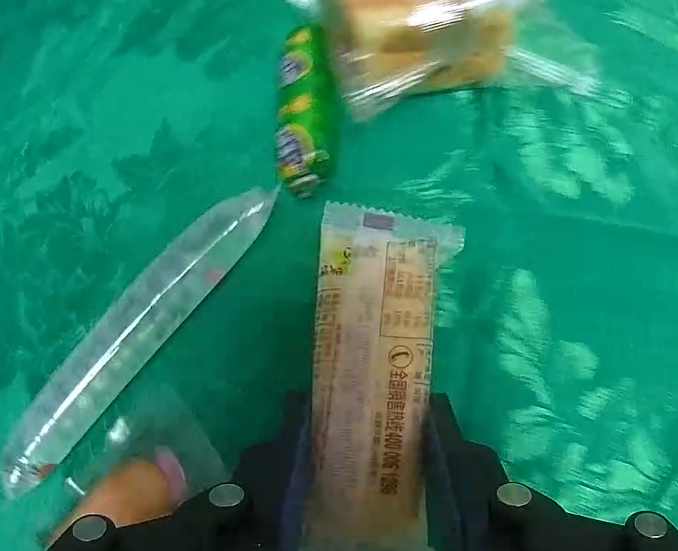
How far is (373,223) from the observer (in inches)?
5.26

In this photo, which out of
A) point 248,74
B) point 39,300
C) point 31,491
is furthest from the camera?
point 248,74

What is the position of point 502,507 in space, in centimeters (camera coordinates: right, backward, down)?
(2.9, -7.0, 4.1)

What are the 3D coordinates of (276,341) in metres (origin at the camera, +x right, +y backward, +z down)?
(-0.020, -0.148, 0.021)

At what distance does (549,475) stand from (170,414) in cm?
12.2

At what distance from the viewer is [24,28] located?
11.20 inches

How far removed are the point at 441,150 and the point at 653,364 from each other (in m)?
0.114

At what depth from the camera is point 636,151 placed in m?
0.169

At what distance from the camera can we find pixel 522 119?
17.9cm

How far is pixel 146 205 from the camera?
0.179 m

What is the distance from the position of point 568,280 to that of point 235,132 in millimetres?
147

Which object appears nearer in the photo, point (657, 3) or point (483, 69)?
point (483, 69)

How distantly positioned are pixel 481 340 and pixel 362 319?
0.150 ft

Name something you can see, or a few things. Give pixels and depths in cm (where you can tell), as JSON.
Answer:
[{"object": "biscuit pack", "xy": [373, 362], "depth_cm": 11.3}, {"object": "clear tube", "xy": [145, 333]}, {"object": "green roll", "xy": [304, 110], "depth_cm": 16.3}, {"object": "cake pack", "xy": [421, 19], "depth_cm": 15.1}]

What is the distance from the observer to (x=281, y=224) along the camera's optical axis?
16.7 cm

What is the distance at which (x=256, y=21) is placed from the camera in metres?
0.229

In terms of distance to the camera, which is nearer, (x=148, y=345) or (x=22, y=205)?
(x=148, y=345)

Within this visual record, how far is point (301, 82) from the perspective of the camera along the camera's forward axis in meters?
0.171
